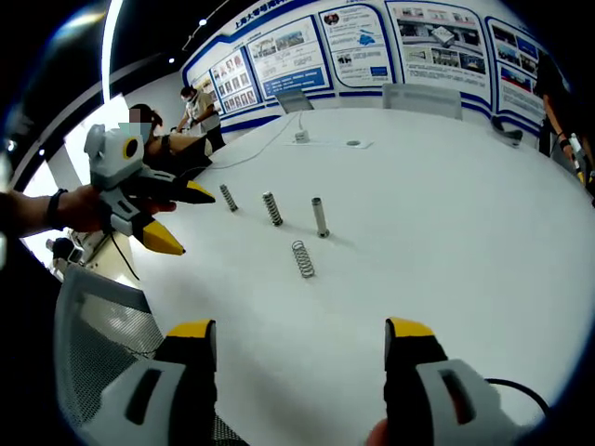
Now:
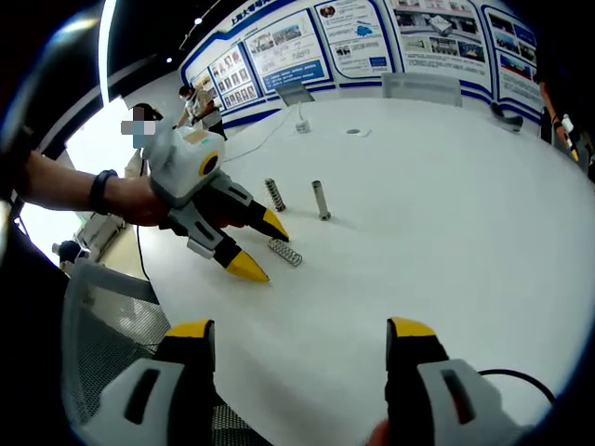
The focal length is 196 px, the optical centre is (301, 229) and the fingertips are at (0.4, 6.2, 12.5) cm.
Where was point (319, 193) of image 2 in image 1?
[318, 211]
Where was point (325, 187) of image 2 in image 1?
[325, 204]
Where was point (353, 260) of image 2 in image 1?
[352, 279]
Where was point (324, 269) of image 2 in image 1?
[323, 284]
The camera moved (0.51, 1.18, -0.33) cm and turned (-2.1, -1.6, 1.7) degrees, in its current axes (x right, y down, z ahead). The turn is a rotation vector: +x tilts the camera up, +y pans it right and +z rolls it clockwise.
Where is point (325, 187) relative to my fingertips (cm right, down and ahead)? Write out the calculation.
Match in image 1: (325, 204)
Lens distortion: small
With the camera's turn undone = (325, 204) rotated by (2.1, 1.6, -1.7) degrees = (330, 196)
Parallax in y = 196 − 187 = 9 px, too small to triangulate
Depth by eye ≈ 32.6 cm
Right of the camera ≈ 4.2 cm
Down from the camera ≈ -7.3 cm
Offset = (right, down, depth) − fingertips = (4.2, -7.3, 32.6) − (0.4, 6.2, 12.5) = (3.8, -13.5, 20.1) cm
Between the fingers? no
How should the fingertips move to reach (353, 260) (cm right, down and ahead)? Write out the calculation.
Match in image 1: (352, 279)
Lens distortion: too large to triangulate
Depth by eye ≈ 21.1 cm
Right of the camera ≈ 5.8 cm
Down from the camera ≈ 3.4 cm
Offset = (right, down, depth) − fingertips = (5.8, 3.4, 21.1) − (0.4, 6.2, 12.5) = (5.4, -2.8, 8.6) cm
Between the fingers? no
